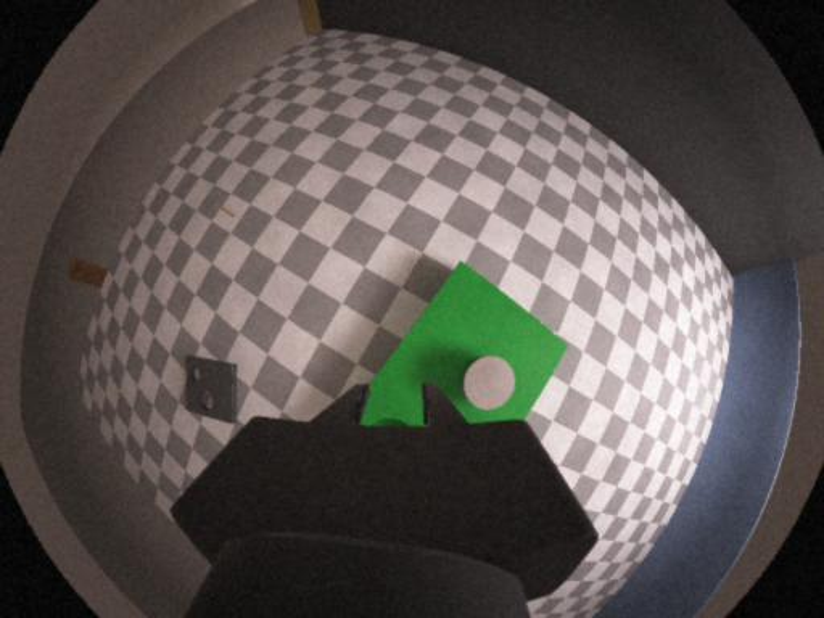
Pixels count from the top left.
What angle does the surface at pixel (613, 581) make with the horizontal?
1 degree
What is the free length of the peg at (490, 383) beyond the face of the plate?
0.021 m
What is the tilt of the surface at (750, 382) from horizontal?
90 degrees
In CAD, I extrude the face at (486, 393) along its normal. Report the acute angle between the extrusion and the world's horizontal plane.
90 degrees
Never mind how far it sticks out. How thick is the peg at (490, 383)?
0.045 m
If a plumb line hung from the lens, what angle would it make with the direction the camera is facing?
9 degrees
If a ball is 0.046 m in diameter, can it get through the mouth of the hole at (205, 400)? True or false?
False
